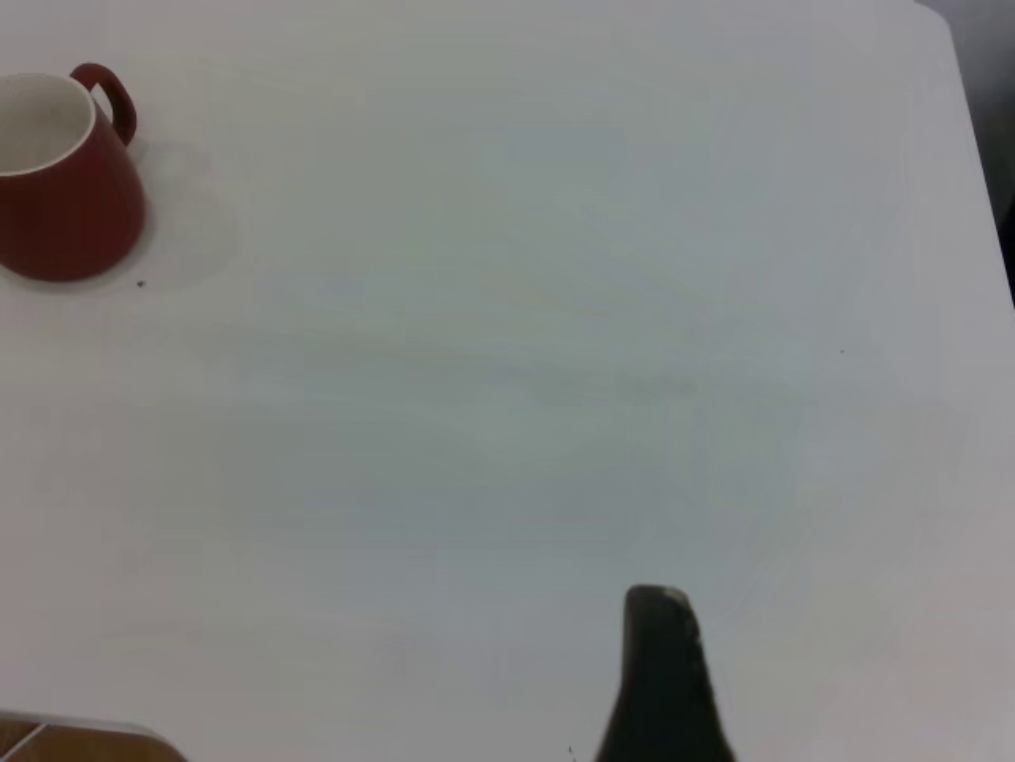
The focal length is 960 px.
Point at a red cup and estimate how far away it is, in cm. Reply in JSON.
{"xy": [72, 197], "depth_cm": 50.3}
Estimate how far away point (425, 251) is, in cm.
58.3
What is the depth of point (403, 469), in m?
0.51
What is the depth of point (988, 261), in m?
0.59
